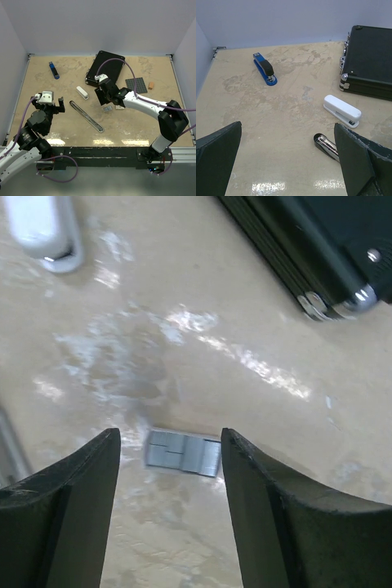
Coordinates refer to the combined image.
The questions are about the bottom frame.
**From this vantage point, how far off is the grey strip at <184, 453> (meters)? Answer in JSON.**
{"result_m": 0.23}

**Determine the left-right offset of the grey strip at <184, 453> from the fingertips. Give it in meters. Answer in JSON. Count right as positive.**
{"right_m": 0.01}

